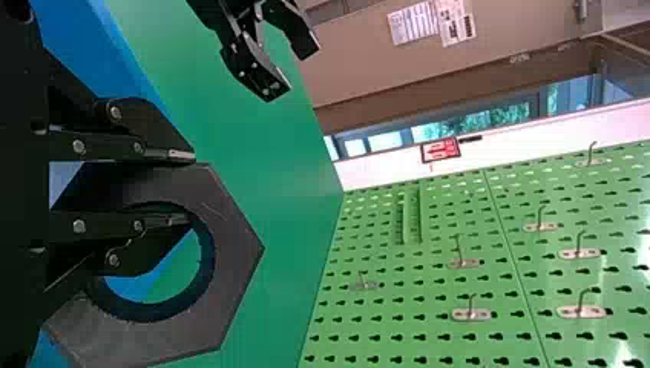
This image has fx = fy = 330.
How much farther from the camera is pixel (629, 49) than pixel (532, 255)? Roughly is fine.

98 centimeters

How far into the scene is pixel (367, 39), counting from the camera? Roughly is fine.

228 centimeters

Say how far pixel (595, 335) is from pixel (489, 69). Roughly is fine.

205 centimeters

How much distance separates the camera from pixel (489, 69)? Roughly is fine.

224 centimeters

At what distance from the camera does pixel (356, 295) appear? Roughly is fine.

86 centimeters

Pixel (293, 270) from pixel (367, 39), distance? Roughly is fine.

195 centimeters

